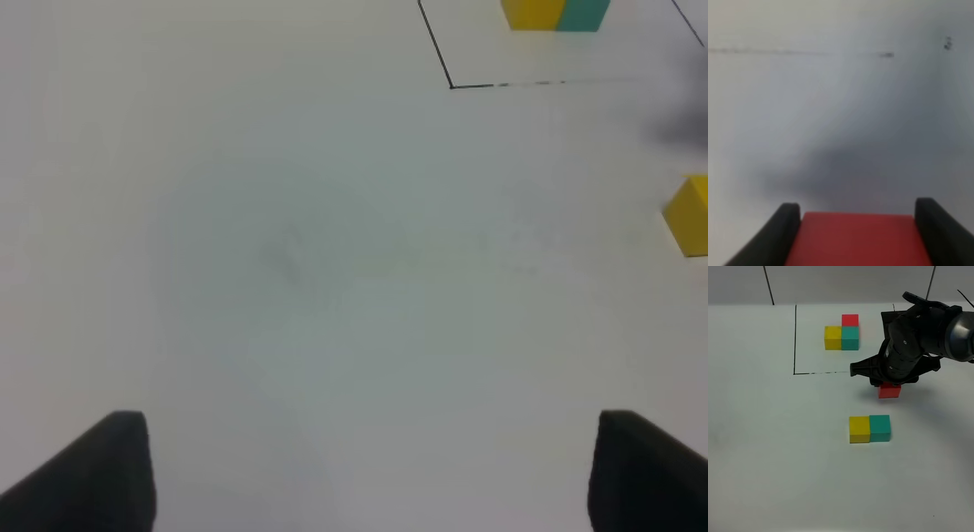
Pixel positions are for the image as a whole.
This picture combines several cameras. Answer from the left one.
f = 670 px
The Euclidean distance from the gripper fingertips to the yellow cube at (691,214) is 37.7 cm.
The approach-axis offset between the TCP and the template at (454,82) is 42.6 cm.
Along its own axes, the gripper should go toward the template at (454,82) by 7.1 cm to the right and 0.6 cm up.
